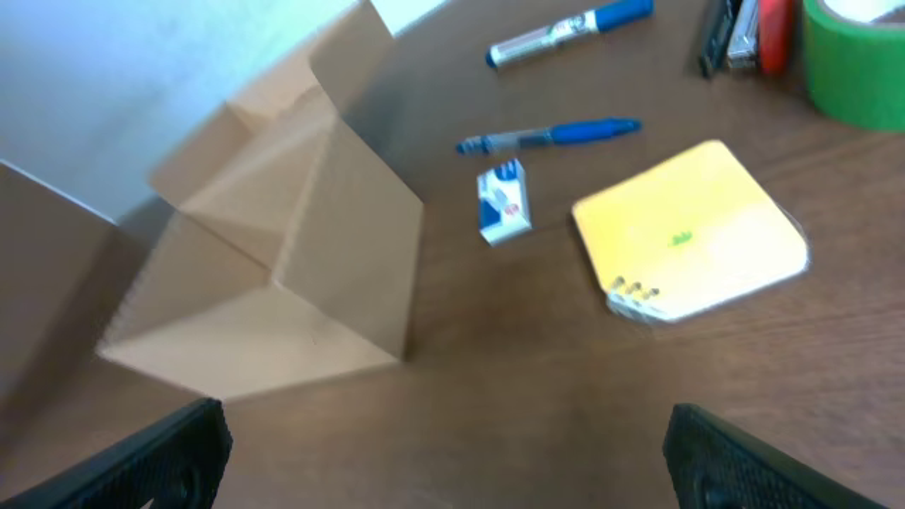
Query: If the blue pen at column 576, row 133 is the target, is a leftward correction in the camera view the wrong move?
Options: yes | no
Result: yes
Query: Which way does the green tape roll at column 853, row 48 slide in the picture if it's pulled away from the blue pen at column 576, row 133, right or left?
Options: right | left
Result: right
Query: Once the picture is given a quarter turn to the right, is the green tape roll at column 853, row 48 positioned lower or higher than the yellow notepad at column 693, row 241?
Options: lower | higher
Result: lower
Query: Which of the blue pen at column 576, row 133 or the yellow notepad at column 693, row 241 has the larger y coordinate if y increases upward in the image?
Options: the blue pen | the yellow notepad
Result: the blue pen
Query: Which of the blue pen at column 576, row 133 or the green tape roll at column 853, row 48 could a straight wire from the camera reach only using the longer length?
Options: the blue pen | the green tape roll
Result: the blue pen
